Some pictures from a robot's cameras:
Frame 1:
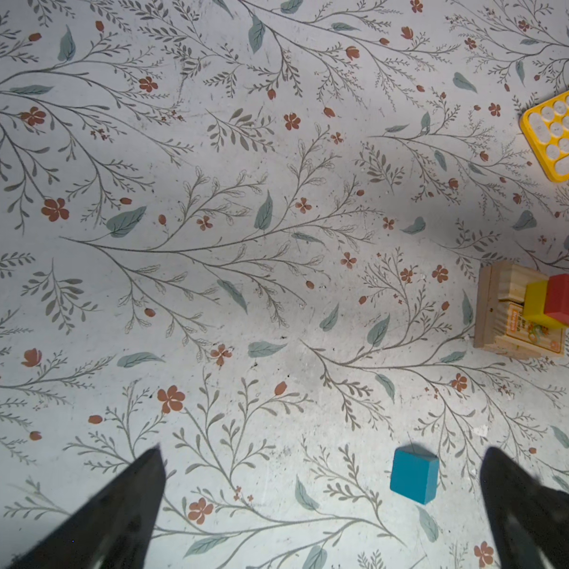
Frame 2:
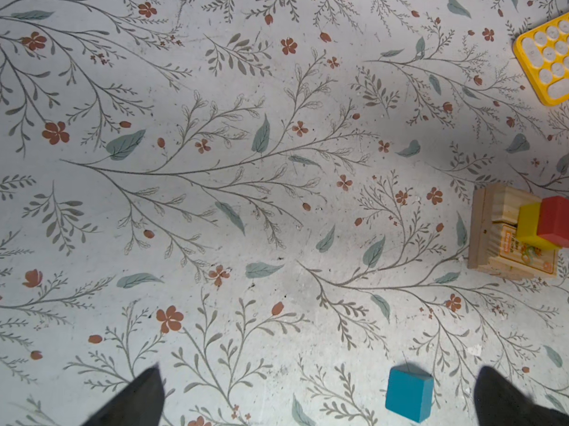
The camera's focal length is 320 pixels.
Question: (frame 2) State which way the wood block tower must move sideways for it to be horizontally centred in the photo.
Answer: left

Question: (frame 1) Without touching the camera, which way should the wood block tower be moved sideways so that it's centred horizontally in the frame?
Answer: left

